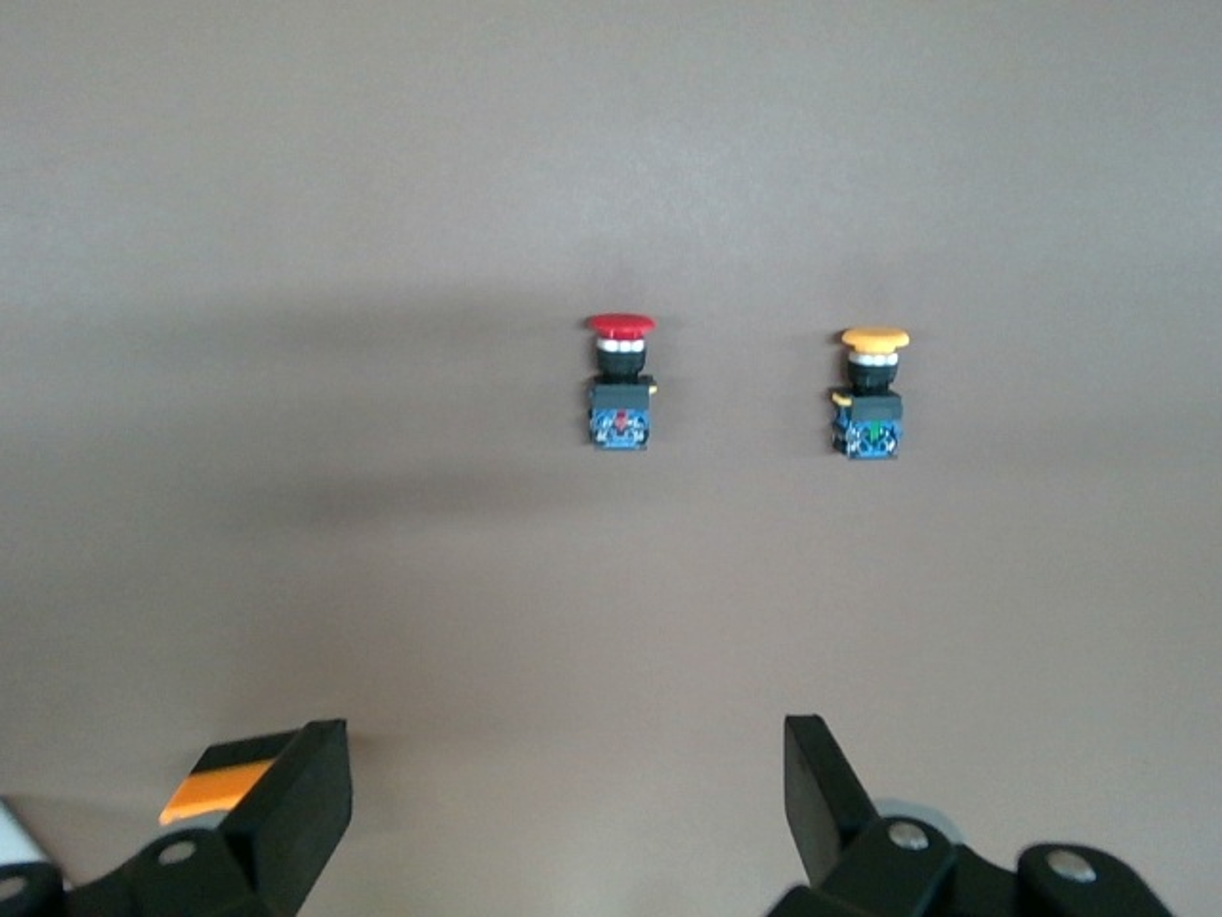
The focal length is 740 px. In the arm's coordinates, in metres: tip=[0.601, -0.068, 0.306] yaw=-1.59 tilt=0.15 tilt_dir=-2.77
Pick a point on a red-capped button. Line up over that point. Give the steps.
Red-capped button: at (617, 325)
Where the gripper would land: (563, 434)
Offset right in the picture ≈ 0.033 m
Offset up in the picture ≈ 0.068 m
Picture right, in the arm's axes = (cos(yaw), sin(yaw)) = (cos(-1.59), sin(-1.59)) = (-0.019, -1.000)
Picture up, in the arm's axes = (-sin(yaw), cos(yaw)) = (1.000, -0.019)
Move = offset right × picture right + offset up × picture up = 0.033 × (-0.019, -1.000) + 0.068 × (1.000, -0.019) = (0.067, -0.034) m
Target = tip + move = (0.601, -0.068) + (0.067, -0.034) = (0.668, -0.102) m
Distance to move = √(0.067² + (-0.034)²) = 0.075 m
Lined up before the move (within 0.02 m)? 0.075 ≥ 0.02, so no
